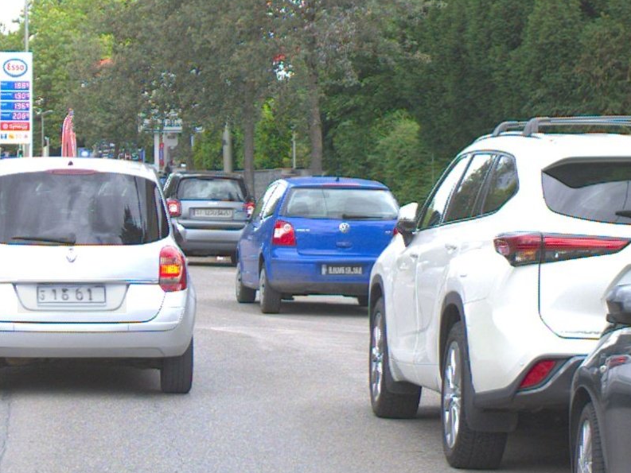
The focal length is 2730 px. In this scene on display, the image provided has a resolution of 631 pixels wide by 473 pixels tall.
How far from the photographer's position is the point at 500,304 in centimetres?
1348

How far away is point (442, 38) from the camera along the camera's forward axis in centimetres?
5090

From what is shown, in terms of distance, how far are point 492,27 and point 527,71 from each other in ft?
6.27

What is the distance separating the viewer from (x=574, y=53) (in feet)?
144

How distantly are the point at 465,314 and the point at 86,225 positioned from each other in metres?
3.54

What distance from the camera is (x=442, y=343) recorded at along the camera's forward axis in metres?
15.3

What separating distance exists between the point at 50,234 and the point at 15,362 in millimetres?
834

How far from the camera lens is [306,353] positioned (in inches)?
926

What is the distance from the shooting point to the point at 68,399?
18.0 metres

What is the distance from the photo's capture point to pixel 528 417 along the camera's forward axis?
43.2 feet

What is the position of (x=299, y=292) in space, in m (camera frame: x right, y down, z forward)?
(-0.17, 0.58, 28.73)

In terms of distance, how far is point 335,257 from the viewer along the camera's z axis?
2870 centimetres

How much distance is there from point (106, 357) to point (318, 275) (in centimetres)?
1163

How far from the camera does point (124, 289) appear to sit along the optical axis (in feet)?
55.9

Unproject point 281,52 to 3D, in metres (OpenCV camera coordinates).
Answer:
(-0.57, -3.01, 45.02)

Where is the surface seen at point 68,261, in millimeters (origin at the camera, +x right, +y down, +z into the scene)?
(-1548, 157, 17035)

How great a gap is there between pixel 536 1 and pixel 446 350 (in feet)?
101

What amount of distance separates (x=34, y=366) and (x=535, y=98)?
2911cm
